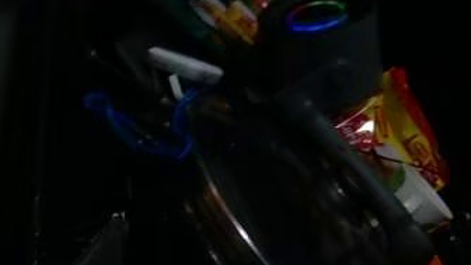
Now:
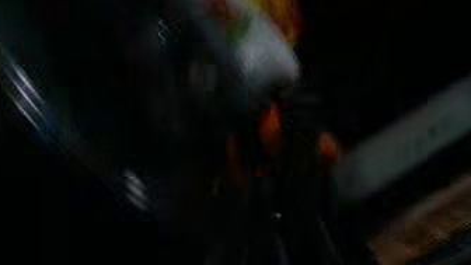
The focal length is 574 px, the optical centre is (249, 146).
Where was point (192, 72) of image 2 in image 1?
[367, 224]
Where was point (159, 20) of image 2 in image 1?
[335, 182]
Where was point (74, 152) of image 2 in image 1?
out of view
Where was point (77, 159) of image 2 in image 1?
out of view
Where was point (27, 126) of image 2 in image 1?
out of view
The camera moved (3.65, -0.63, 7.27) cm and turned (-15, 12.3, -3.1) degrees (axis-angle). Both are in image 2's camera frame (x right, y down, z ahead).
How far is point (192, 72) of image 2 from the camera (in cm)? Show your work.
Same point in image 1: (367, 224)
Lens distortion: small
With the camera's turn undone = (367, 224) rotated by (15, -12.3, 3.1) degrees = (241, 75)
Shift in x = 241 - 192 = 49 px
Pixels from centre = 241 - 249 = -8 px
Depth = (focal length * move right - pixels from centre * move ahead) / shift = (574 * 3.65 - (-8) * 7.27) / 49 = (2095.1 - (-58.16)) / 49 = 2153.26 / 49 = 43.9 cm
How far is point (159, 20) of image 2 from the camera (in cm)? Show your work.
Same point in image 1: (335, 182)
Lens distortion: small
With the camera's turn undone = (335, 182) rotated by (15, -12.3, 3.1) degrees = (213, 31)
Shift in x = 213 - 159 = 54 px
Pixels from centre = 213 - 249 = -36 px
Depth = (focal length * move right - pixels from centre * move ahead) / shift = (574 * 3.65 - (-36) * 7.27) / 54 = (2095.1 - (-261.72)) / 54 = 2356.82 / 54 = 43.6 cm
